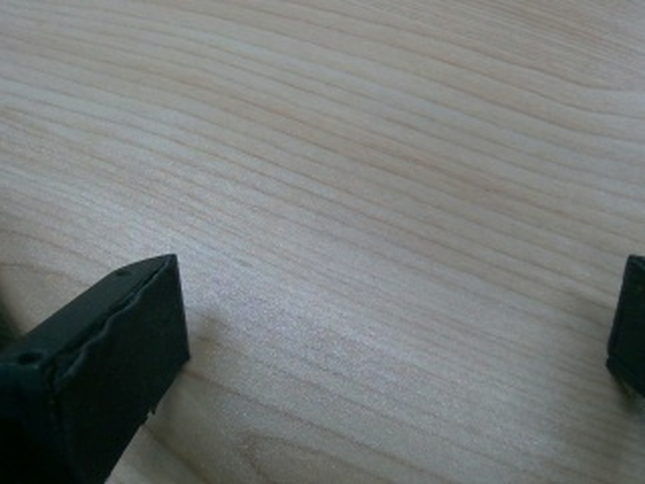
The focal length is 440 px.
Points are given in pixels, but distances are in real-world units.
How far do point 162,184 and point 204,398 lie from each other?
0.186 ft

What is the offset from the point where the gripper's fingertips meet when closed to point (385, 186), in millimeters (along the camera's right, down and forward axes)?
(-1, -21, 2)

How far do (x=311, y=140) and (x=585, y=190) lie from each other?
2.90 inches

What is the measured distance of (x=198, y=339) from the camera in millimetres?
99

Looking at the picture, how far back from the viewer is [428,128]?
0.396 feet

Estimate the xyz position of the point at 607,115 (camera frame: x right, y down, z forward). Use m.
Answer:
(0.081, -0.036, 0.118)

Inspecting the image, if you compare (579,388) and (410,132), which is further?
(410,132)

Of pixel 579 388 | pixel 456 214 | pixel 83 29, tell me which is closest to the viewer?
pixel 579 388

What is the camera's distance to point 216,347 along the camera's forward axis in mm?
98

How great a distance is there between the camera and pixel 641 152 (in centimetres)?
11.2

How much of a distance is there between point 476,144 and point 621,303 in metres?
0.057

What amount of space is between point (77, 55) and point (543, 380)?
0.530ft

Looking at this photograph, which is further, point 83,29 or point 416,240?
point 83,29

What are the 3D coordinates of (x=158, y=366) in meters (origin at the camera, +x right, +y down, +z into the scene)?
(-0.027, 0.021, 0.076)

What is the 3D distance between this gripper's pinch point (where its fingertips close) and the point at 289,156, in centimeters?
4.1

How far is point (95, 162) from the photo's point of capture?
4.86 inches

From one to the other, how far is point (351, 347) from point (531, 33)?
0.116 m

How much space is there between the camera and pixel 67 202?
4.65 inches

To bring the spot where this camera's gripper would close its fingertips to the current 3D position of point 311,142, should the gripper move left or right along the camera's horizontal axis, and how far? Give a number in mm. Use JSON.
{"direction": "left", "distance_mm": 21}

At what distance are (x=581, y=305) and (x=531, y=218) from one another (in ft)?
0.078

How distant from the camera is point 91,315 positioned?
64 millimetres

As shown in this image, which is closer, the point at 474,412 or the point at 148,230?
the point at 474,412

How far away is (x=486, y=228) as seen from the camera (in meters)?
0.105

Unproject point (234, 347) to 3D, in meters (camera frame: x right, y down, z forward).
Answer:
(-0.019, 0.023, 0.097)

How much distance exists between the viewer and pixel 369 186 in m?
0.113

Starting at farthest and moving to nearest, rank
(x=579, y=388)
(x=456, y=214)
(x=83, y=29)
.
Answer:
(x=83, y=29) → (x=456, y=214) → (x=579, y=388)

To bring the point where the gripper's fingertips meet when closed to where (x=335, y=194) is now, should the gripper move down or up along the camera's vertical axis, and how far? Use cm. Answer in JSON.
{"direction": "up", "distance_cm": 1.9}
